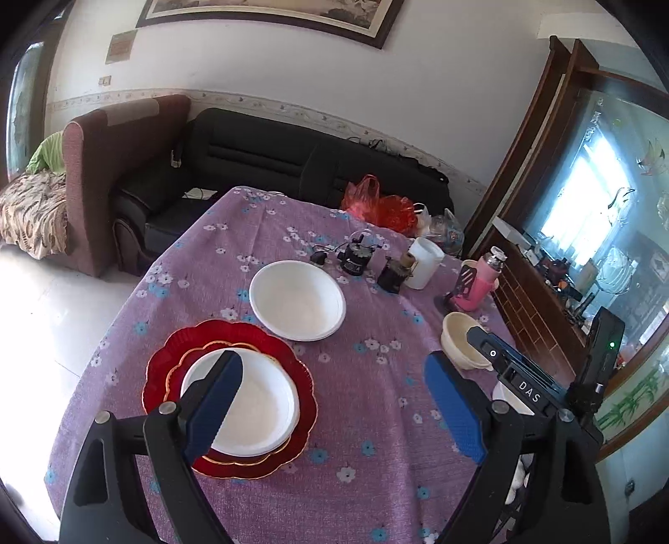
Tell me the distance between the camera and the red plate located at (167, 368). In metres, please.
about 0.250 meters

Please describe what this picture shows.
The picture shows robotic gripper jaws above a table with a purple floral cloth, holding white bowls, red scalloped plates and various small items, in a living room with a black sofa and a glass-fronted cabinet.

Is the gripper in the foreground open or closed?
It is open.

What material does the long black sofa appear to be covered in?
Leather or imitation leather.

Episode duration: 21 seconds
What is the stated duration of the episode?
21 seconds.

